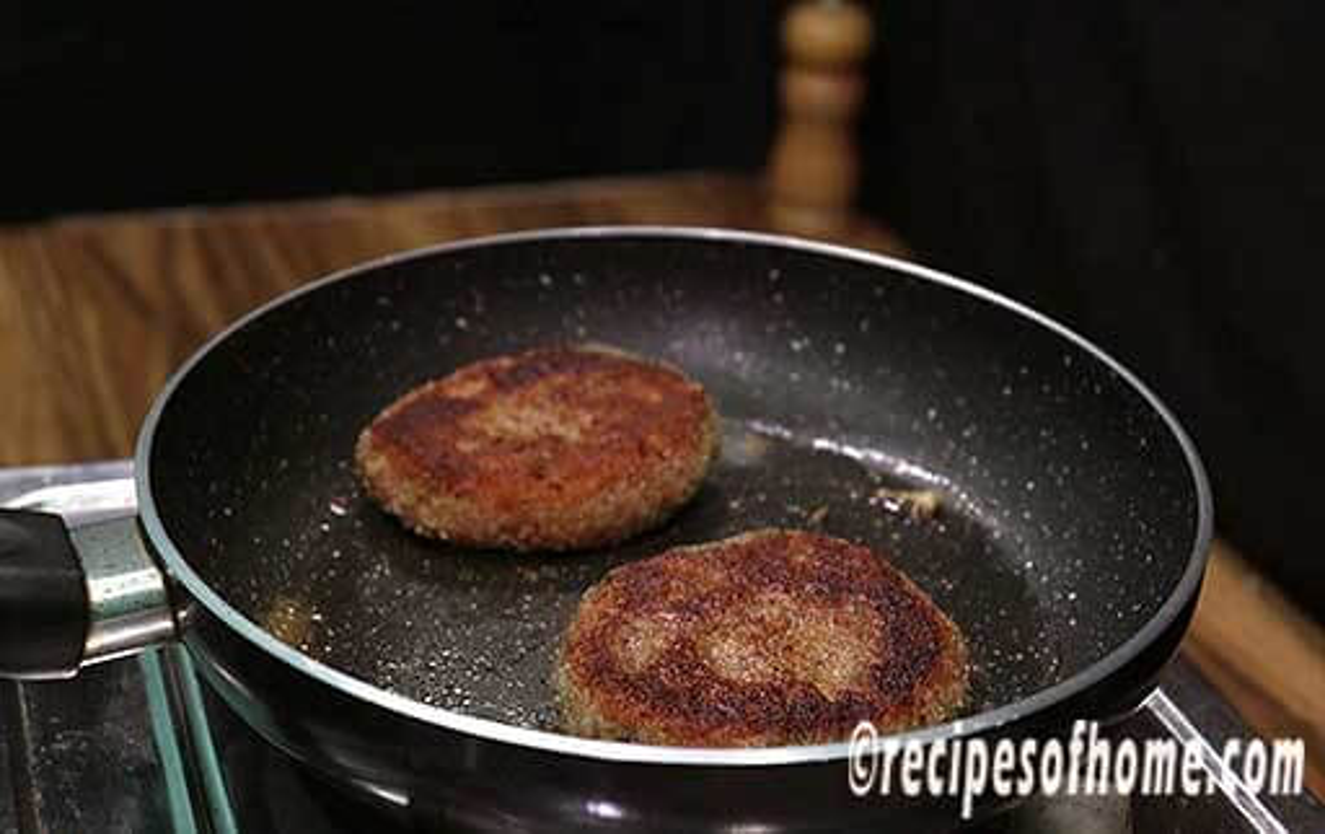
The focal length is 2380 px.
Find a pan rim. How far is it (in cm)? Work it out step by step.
Position in the image: (624, 747)
Endpoints: (143, 514), (1207, 545)
Size in pixels = √((1207 - 143)² + (545 - 514)²) = 1064 px
True size ≈ 22.1 cm
Distance = focal length × true size / size in pixels = 2380 × 22.1 / 1064 = 49.4 cm
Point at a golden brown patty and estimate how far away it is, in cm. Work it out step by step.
Position in the image: (756, 646)
Endpoints: (560, 656), (958, 641)
Size in pixels = √((958 - 560)² + (656 - 641)²) = 398 px
True size ≈ 9.0 cm
Distance = focal length × true size / size in pixels = 2380 × 9.0 / 398 = 53.8 cm
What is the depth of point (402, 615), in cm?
59.1
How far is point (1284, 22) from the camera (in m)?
0.698
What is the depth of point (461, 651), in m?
0.578
